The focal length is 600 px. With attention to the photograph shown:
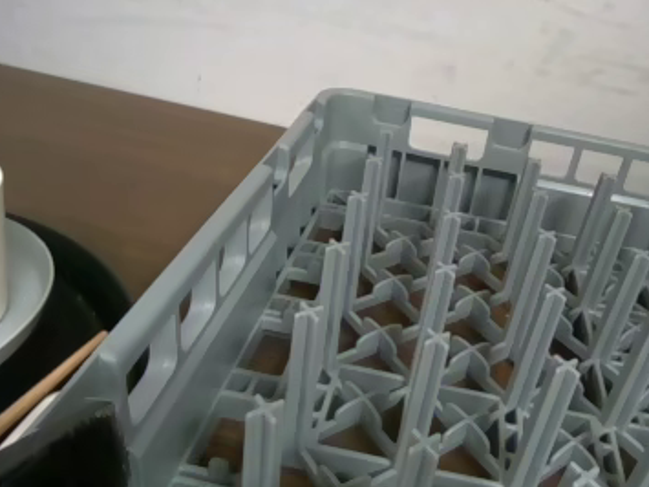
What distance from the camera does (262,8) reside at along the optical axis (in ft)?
1.958

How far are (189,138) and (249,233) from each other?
30.1cm

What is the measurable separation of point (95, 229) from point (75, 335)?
0.122m

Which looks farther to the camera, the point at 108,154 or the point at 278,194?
the point at 108,154

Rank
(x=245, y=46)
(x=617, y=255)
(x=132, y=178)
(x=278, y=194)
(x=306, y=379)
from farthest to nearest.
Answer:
1. (x=245, y=46)
2. (x=132, y=178)
3. (x=617, y=255)
4. (x=278, y=194)
5. (x=306, y=379)

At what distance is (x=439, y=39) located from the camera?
1.816 ft

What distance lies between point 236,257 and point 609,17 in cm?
40.7

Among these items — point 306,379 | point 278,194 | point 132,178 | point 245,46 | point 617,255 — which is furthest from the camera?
point 245,46

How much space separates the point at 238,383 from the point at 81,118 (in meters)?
0.414

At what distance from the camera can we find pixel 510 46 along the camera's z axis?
53.5cm

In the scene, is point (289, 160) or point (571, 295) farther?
point (571, 295)

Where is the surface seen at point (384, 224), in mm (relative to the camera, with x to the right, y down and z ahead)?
(49, -15, 463)

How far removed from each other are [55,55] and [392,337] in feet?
1.836

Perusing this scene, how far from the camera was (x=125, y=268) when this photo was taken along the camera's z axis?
417 mm

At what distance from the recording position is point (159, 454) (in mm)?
248

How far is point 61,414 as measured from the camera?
0.189m

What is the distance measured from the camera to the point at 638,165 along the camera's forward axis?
1.687ft

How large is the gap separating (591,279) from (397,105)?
197 millimetres

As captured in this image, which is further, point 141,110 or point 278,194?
point 141,110

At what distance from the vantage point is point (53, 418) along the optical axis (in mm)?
187

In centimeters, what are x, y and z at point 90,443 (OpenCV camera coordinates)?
(-3.3, 2.9, 9.3)

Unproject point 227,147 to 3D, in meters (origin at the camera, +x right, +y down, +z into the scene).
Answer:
(-0.092, -0.095, 0.595)

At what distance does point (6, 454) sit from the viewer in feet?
0.261
